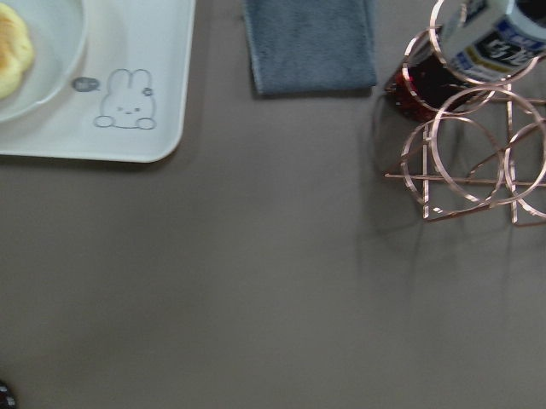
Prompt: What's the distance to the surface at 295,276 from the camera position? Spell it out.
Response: thirty-eight centimetres

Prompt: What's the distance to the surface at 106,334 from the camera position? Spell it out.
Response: thirty-six centimetres

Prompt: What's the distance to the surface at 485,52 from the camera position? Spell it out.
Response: twenty-six centimetres

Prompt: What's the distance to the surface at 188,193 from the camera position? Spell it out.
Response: thirty-eight centimetres

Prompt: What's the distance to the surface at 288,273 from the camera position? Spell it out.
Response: thirty-eight centimetres

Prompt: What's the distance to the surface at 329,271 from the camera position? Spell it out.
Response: thirty-eight centimetres

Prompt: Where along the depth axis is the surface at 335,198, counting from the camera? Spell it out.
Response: thirty-nine centimetres

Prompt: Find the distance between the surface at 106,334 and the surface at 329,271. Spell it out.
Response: twenty-two centimetres

